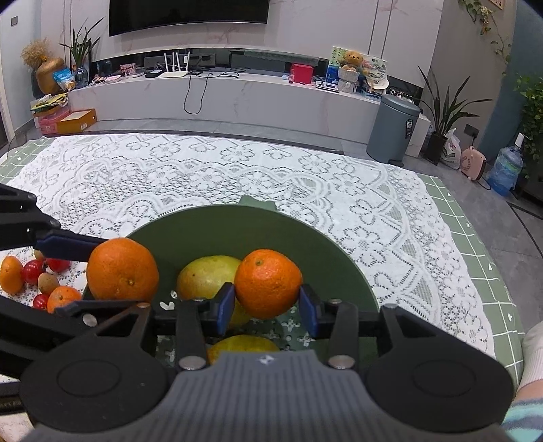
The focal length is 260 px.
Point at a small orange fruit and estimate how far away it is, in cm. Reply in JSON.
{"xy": [268, 279], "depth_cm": 13.6}
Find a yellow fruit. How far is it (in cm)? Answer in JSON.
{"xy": [202, 276], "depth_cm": 18.5}
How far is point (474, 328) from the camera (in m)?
0.220
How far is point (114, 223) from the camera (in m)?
0.292
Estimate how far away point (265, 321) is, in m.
0.220
